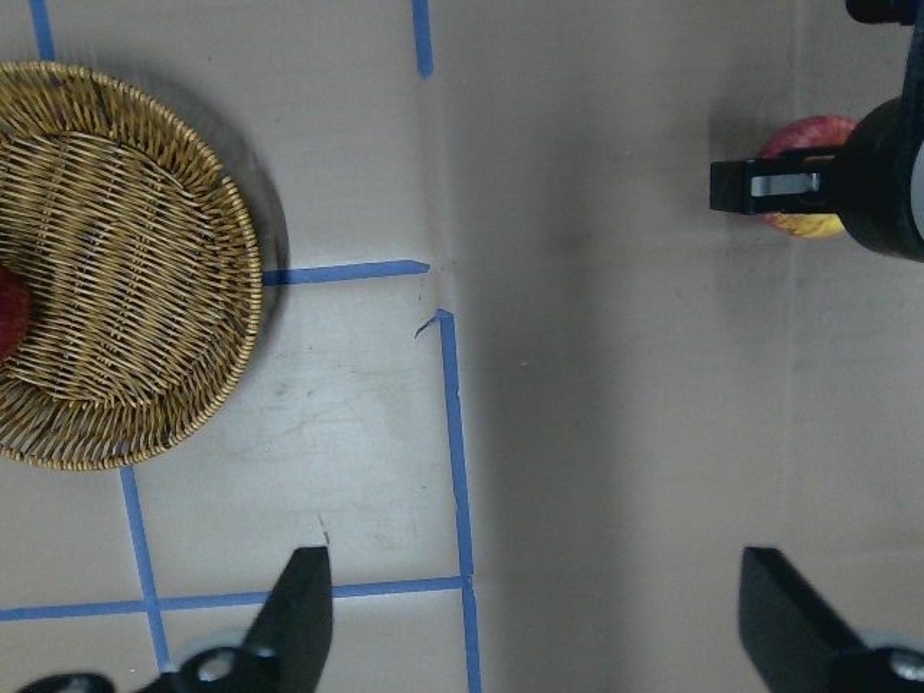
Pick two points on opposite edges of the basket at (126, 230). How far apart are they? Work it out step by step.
True span ~ 22.9 cm
Opposite edges: (130, 87), (130, 462)
Span in the image = 462 - 87 = 375 px
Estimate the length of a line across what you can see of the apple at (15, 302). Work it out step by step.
True span ~ 4.7 cm
Opposite edges: (15, 275), (15, 350)
Span in the image = 350 - 275 = 75 px
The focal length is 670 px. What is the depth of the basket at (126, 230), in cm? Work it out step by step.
Depth = focal length * true span / span in the image = 670 * 22.9 / 375 = 40.9 cm
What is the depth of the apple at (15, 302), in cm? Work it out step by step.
Depth = focal length * true span / span in the image = 670 * 4.7 / 75 = 42.0 cm
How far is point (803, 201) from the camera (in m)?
0.33
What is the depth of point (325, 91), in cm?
42.3
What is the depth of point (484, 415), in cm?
46.8
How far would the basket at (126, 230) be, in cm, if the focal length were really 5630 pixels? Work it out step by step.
Depth = focal length * true span / span in the image = 5630 * 22.9 / 375 = 343.8 cm
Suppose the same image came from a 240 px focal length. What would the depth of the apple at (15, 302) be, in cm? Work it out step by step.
Depth = focal length * true span / span in the image = 240 * 4.7 / 75 = 15.0 cm
